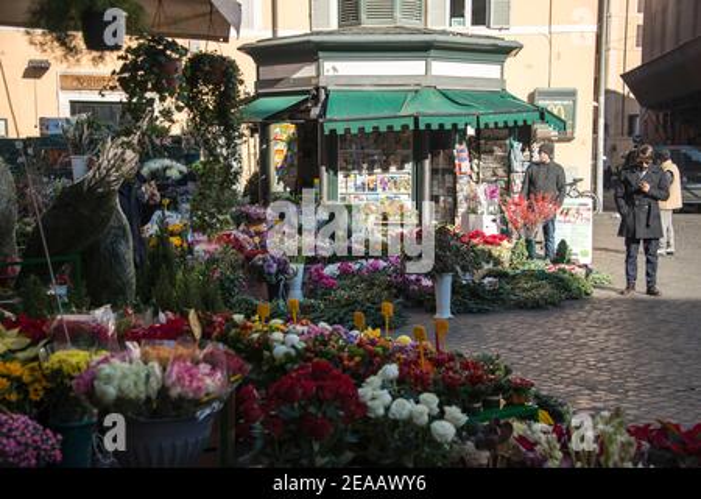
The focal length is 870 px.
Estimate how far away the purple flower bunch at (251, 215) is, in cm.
1000.8
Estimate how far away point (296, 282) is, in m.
9.016
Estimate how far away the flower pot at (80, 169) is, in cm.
798.0
